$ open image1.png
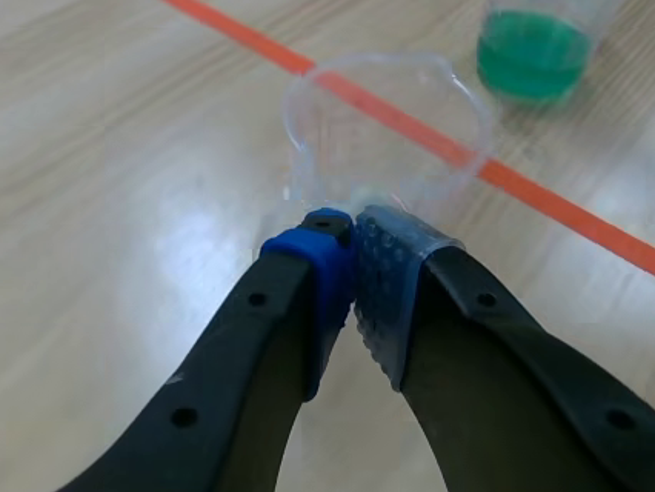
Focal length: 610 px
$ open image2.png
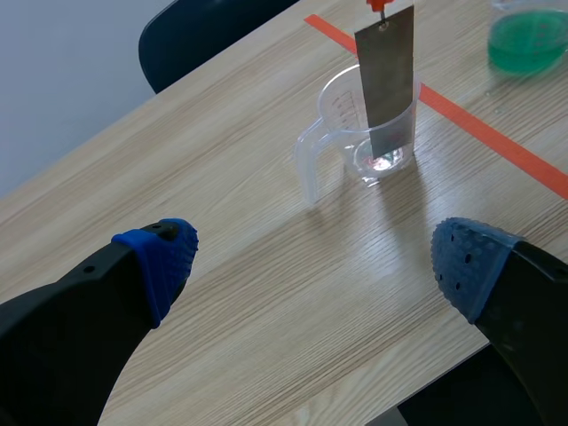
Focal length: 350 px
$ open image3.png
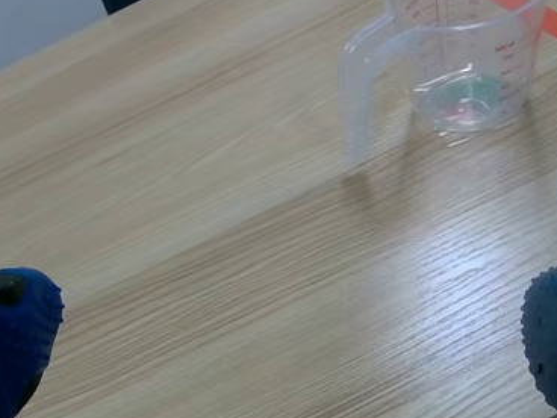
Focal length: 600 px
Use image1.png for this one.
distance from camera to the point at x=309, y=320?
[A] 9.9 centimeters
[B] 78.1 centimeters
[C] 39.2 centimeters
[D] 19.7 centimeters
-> A
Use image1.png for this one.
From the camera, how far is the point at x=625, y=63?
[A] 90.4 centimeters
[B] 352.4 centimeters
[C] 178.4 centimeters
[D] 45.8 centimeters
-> D
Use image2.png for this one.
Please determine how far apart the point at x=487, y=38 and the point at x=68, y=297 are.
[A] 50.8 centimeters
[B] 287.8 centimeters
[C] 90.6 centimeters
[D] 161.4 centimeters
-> A
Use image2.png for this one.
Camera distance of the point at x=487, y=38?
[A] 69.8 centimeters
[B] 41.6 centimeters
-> B
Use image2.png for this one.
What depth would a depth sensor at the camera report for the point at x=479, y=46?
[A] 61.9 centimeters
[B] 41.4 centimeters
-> B
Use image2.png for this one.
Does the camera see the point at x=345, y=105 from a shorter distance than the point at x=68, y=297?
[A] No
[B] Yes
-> A
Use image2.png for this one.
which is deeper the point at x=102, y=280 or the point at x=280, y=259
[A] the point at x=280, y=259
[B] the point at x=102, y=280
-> A
